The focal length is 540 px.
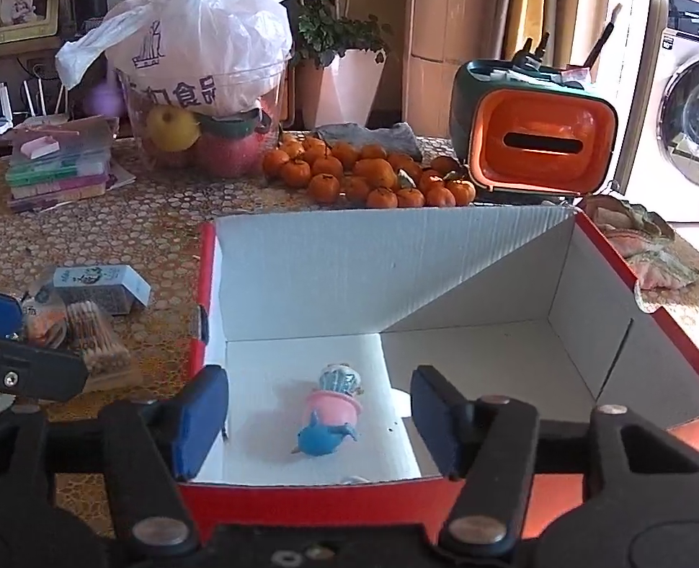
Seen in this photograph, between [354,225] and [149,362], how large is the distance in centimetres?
18.5

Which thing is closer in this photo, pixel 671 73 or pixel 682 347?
pixel 682 347

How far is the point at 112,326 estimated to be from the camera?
0.412 m

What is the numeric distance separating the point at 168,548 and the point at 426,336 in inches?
14.85

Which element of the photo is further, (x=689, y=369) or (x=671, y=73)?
(x=671, y=73)

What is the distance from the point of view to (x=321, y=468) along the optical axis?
0.316 meters

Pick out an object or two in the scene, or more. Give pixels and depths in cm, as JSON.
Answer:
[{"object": "small pink-and-blue toy", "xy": [330, 415], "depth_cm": 31.6}]

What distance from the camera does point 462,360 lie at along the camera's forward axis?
400 mm

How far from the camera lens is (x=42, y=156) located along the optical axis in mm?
573

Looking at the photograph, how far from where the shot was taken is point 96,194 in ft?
1.963

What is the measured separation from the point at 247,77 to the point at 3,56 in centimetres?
153.2

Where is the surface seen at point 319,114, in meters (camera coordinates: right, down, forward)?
(-0.098, -0.569, 1.743)

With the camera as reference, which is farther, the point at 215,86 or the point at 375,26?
the point at 375,26

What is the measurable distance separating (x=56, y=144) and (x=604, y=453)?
68.5 centimetres

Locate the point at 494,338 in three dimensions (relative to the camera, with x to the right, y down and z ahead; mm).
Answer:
(117, 44, 421)

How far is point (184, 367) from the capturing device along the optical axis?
38.3cm

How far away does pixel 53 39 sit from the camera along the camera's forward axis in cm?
159.2

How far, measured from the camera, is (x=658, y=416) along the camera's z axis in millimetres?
290
